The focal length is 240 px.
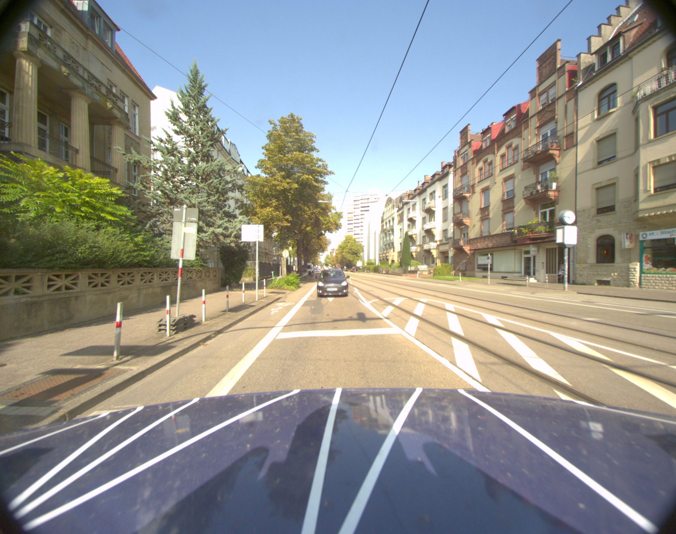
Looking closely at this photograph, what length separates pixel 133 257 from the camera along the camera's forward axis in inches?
324

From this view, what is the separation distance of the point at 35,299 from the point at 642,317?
17.0 metres

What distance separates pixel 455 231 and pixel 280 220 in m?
27.4

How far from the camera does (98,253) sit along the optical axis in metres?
6.50

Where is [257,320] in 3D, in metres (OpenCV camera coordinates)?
(-2.74, 1.71, 7.95)

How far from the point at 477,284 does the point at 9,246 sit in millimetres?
26393

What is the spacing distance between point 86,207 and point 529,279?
96.5 ft

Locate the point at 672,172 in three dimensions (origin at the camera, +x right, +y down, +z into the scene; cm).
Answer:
(1798, -524, 1280)

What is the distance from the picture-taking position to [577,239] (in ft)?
49.2

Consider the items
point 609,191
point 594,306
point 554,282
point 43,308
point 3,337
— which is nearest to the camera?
point 3,337

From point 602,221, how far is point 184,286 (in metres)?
26.5

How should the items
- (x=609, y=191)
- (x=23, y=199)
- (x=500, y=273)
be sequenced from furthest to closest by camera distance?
(x=500, y=273)
(x=609, y=191)
(x=23, y=199)

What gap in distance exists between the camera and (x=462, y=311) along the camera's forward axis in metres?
8.55

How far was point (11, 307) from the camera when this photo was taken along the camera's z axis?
4669mm

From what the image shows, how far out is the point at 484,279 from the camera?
25.3 m

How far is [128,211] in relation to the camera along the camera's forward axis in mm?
11304

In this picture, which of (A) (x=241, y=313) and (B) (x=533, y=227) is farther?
(B) (x=533, y=227)

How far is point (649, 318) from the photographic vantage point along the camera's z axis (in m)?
7.96

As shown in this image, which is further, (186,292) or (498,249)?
(498,249)

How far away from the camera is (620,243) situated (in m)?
15.6

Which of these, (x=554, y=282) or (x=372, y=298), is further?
(x=554, y=282)

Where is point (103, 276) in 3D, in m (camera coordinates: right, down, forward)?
(-6.59, 0.18, 6.62)

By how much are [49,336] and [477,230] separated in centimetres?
3471
